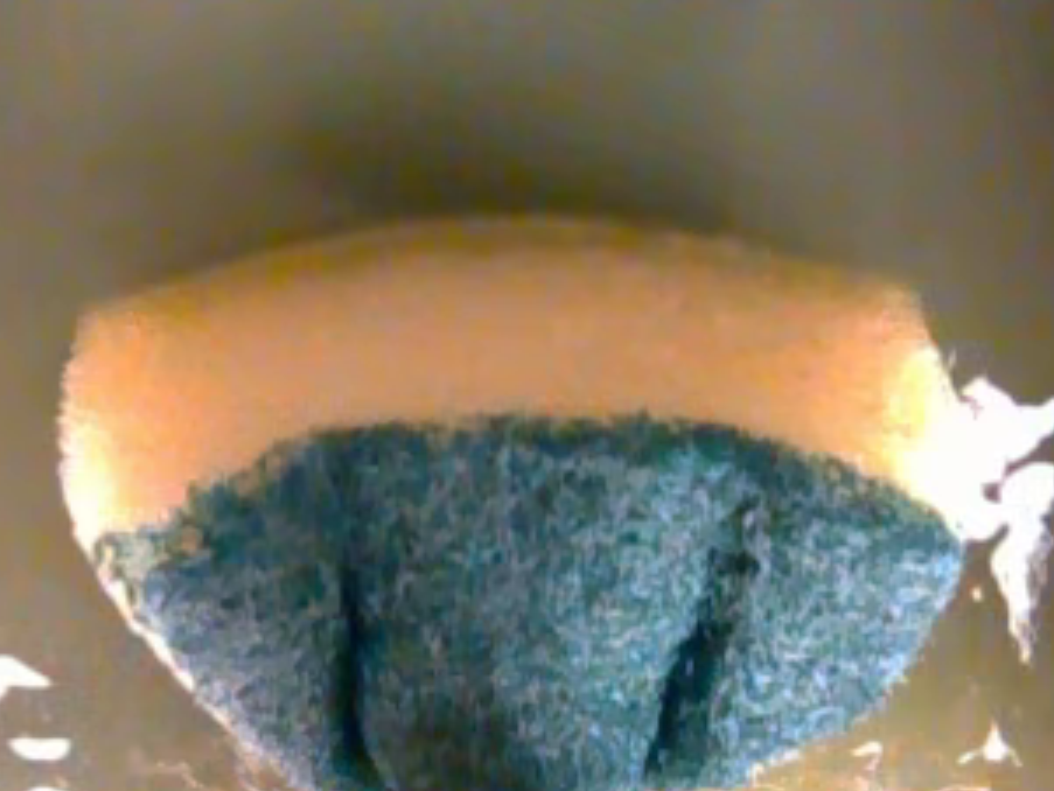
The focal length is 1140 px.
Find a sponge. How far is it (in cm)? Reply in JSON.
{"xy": [519, 544], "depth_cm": 7.1}
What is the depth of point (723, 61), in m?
0.074
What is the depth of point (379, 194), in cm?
7.7
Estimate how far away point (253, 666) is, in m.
0.076
